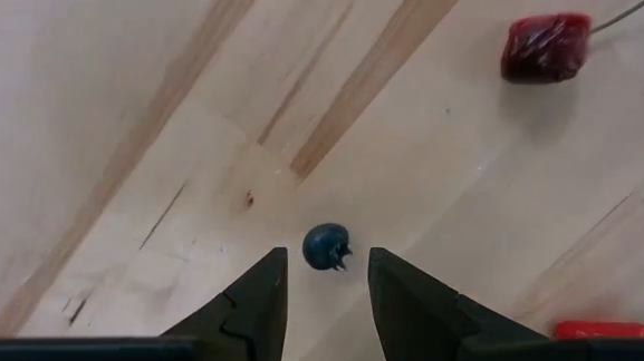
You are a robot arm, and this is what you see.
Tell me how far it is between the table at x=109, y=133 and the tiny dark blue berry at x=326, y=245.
7.3 centimeters.
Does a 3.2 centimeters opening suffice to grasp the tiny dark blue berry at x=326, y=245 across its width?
Yes.
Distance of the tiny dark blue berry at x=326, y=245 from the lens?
11.2 centimeters.
